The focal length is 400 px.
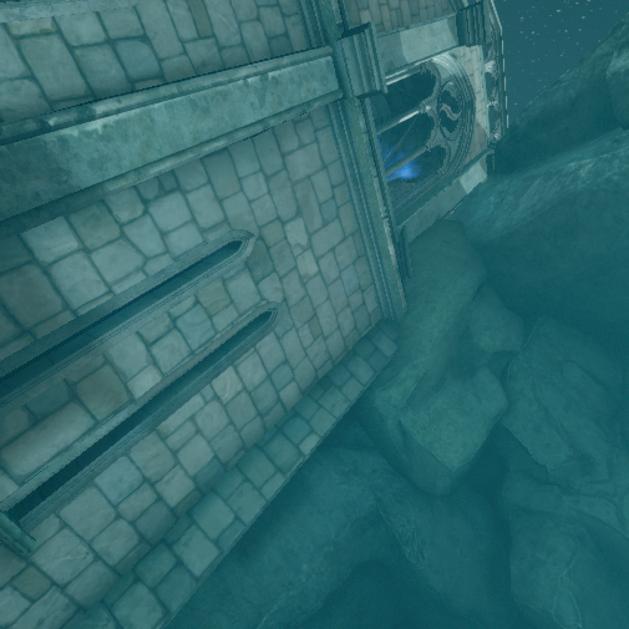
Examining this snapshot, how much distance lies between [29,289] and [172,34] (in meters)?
2.52

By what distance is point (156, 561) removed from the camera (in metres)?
4.35

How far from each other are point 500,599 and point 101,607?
6.24m

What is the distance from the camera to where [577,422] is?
19.7ft

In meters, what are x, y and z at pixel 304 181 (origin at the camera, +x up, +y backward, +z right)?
(1.69, -4.91, -0.11)

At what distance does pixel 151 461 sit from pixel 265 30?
4.65m

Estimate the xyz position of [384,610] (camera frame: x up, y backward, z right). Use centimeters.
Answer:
(-519, -737, 126)

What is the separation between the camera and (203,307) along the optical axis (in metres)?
4.26

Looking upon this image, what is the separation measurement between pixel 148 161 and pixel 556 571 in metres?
6.94

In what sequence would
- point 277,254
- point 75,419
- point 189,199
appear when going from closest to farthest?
point 75,419
point 189,199
point 277,254

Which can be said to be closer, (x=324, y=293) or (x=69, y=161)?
(x=69, y=161)

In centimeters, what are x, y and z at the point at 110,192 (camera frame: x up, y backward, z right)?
(89, -291, -146)

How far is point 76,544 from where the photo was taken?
3.84 metres

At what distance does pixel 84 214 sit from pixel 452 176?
320 inches

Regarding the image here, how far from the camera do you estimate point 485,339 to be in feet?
20.9

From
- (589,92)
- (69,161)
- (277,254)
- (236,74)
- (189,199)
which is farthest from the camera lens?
(589,92)

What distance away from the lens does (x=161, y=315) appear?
13.0ft

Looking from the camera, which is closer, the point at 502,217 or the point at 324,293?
the point at 324,293

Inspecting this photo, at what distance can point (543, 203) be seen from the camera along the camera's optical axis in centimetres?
603

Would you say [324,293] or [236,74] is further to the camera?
[324,293]

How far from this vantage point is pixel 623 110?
17.4ft

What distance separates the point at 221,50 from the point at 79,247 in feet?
7.71

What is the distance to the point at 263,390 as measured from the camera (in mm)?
5060
